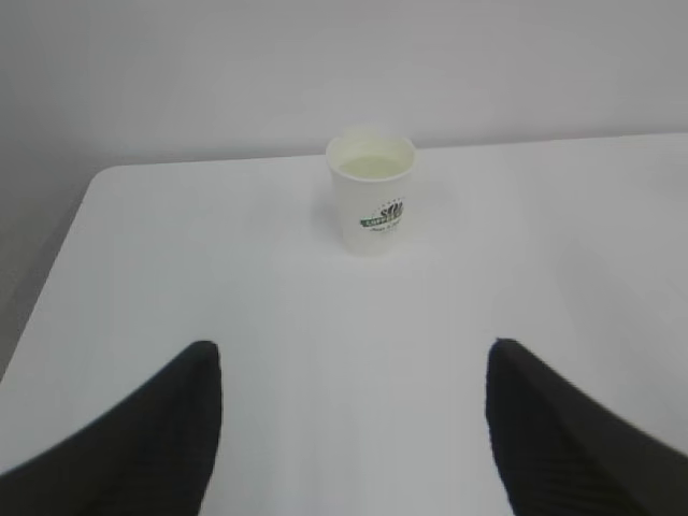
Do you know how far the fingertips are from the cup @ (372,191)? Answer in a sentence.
The straight-line distance between the gripper tips and the cup @ (372,191) is 0.360 m.
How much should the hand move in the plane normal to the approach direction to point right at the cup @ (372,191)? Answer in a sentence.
To line the gripper up with the cup @ (372,191) in its own frame, it should move 0.021 m to the right and 0.056 m down.
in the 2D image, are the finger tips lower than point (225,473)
No.
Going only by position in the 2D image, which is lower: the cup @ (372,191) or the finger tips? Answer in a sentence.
The finger tips are lower in the 2D image.
